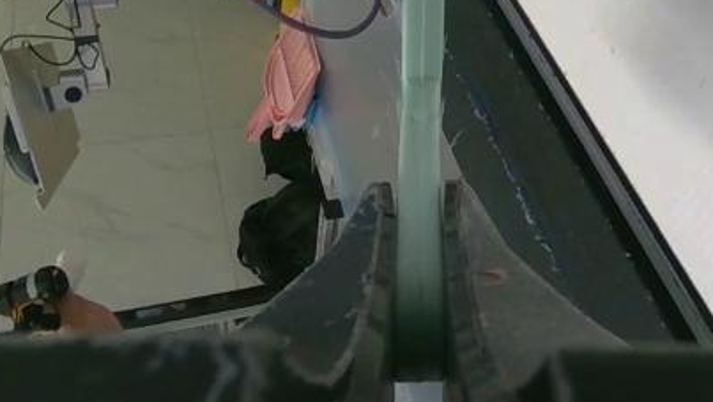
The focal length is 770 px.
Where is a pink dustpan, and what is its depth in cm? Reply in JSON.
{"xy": [294, 66], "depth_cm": 105.9}
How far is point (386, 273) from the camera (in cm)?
11.0
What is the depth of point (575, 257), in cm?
42.2
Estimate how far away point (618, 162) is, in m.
0.379
